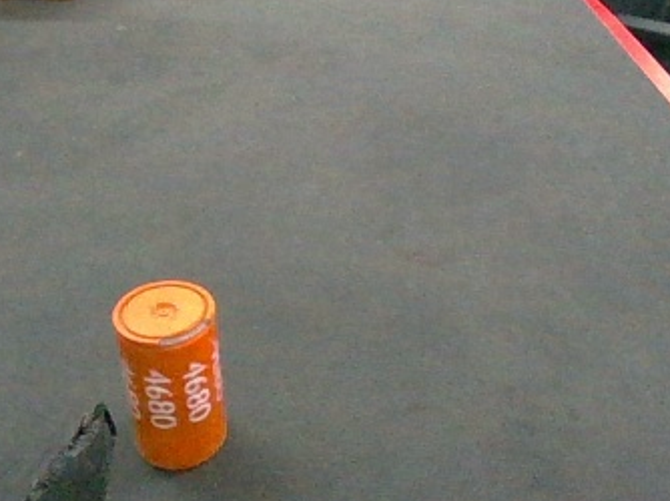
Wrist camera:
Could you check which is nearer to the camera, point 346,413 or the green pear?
no green pear visible
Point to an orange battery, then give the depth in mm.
173,375, 354 millimeters
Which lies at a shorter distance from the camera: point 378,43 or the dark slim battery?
dark slim battery not found
